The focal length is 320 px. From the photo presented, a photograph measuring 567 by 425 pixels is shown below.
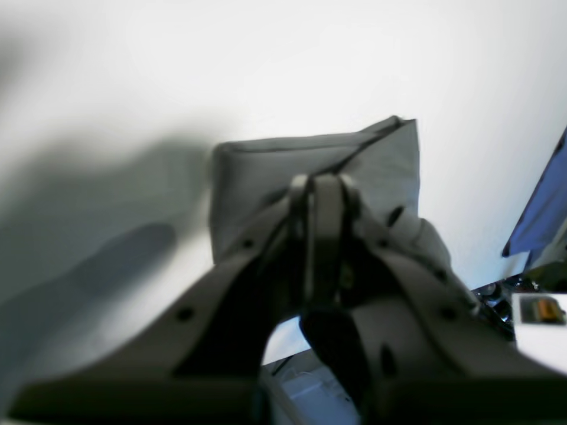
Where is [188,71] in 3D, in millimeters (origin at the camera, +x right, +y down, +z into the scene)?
(-57, -87, 206)

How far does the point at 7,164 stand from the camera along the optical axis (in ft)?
0.589

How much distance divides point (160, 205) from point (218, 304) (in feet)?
0.573

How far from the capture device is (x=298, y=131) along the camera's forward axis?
0.875 feet

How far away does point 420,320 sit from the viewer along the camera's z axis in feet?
0.204

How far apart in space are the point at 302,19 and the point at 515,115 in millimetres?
454

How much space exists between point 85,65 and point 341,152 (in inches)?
7.48

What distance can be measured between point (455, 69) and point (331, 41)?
0.639ft

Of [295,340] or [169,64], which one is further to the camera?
[295,340]

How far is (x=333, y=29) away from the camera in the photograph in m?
0.247

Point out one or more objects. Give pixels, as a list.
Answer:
- T-shirt (313,159)

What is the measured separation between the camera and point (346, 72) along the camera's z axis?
26.9 cm

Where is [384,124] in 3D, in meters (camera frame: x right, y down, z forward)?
(0.104, -0.090, 0.320)

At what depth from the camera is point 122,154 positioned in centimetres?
20.5

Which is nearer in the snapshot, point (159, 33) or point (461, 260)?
point (159, 33)

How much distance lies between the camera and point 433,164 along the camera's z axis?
402 mm

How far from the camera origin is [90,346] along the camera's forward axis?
0.238 meters
